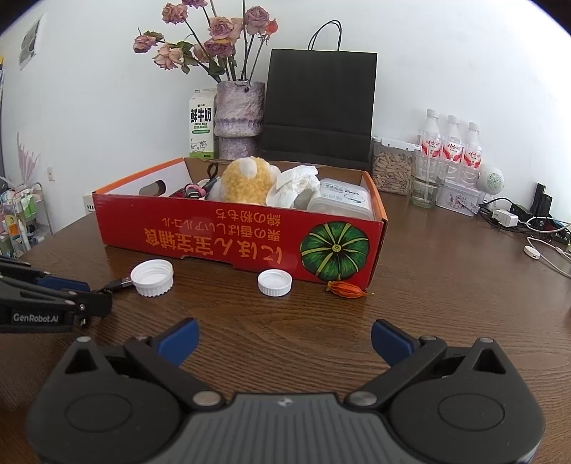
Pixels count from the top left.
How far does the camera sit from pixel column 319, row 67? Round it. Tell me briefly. Pixel column 319, row 67 lies at roughly 0.49m from the camera.
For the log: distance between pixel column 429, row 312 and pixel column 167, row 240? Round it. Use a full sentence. The distance of pixel column 429, row 312 from pixel column 167, row 240 is about 0.27m.
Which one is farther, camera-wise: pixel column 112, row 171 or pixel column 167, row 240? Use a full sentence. Seen from the camera, of pixel column 112, row 171 and pixel column 167, row 240 the further one is pixel column 112, row 171.
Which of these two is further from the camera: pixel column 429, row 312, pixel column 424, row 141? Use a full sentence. Seen from the camera, of pixel column 429, row 312 and pixel column 424, row 141 the further one is pixel column 424, row 141.
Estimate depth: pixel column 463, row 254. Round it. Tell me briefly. Measured from the camera, pixel column 463, row 254 is 0.33m away.
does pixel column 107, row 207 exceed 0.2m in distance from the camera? Yes.
